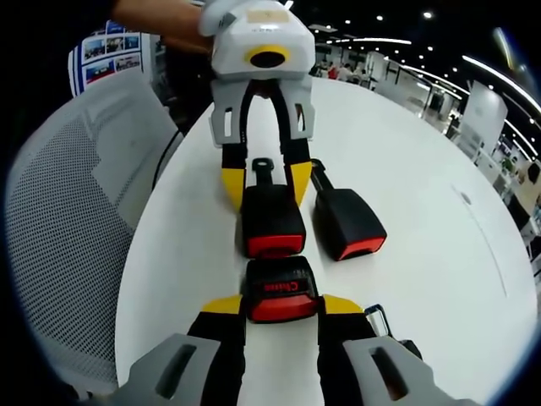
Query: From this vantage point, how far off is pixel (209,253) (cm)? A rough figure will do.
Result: It's about 16 cm away.
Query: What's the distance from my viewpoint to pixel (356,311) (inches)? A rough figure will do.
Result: The camera is 3 in from pixel (356,311).
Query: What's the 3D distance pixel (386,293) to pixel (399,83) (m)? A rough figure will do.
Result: Approximately 6.35 m.
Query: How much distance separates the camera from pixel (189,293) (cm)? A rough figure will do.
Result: Its depth is about 13 cm.
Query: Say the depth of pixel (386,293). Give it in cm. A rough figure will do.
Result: 13 cm or so.
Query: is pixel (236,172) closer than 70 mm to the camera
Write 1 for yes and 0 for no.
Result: 0
